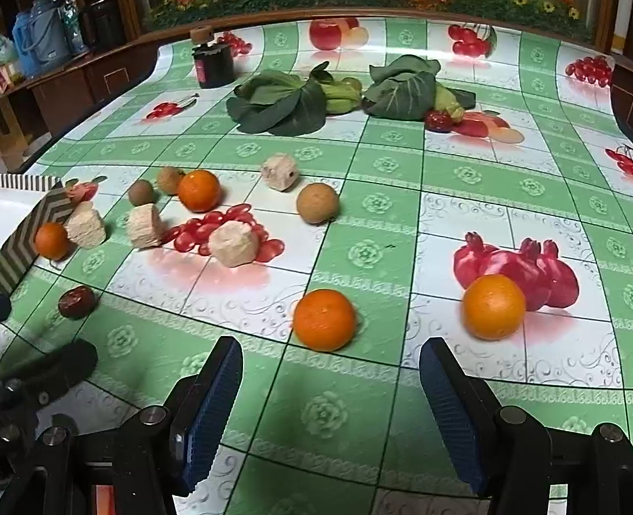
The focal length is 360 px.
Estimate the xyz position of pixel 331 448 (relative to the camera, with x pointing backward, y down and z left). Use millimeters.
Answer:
(-142, 84, -6)

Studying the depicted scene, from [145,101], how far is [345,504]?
1.803 feet

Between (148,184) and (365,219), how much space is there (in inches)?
6.89

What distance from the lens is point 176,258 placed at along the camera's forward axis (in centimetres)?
22.8

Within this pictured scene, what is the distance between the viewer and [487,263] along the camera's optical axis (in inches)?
8.10

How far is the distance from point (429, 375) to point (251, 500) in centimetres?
9.4

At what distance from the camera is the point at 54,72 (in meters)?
1.084

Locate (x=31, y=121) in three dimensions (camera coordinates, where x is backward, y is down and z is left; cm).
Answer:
(-147.4, -78.2, 166.9)

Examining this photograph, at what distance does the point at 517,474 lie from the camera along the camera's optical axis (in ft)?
0.172

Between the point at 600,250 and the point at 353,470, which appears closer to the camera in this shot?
the point at 353,470

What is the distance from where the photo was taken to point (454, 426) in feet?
0.255

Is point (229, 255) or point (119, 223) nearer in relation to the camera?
point (229, 255)

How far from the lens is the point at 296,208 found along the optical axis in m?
0.252

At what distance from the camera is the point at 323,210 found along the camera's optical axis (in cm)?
22.4

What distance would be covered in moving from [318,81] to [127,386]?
0.312 metres

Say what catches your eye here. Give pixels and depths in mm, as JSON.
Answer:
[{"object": "dark jar", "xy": [212, 65], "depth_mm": 432}, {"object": "orange", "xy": [324, 318], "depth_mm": 164}]

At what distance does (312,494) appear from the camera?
126 mm
